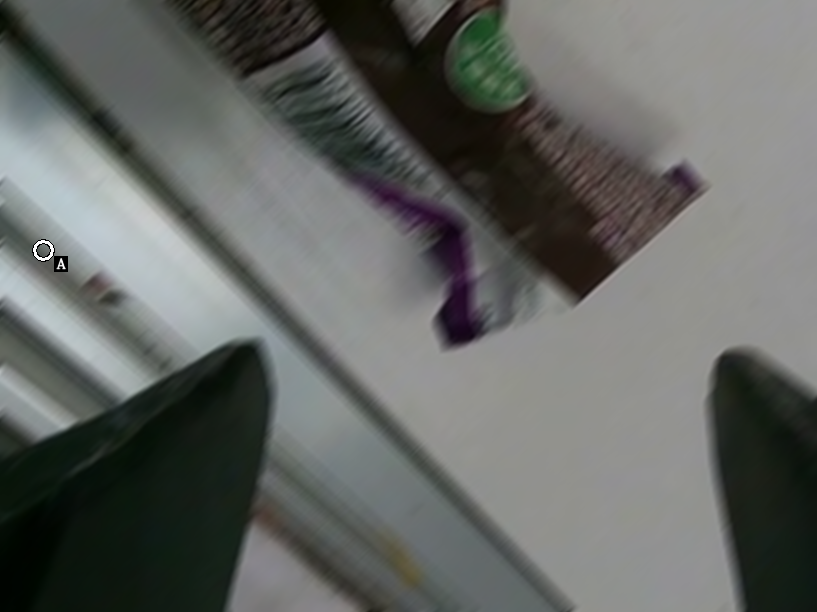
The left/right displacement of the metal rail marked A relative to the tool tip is 8.8 cm left.
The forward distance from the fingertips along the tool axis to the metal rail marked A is 3.9 cm.
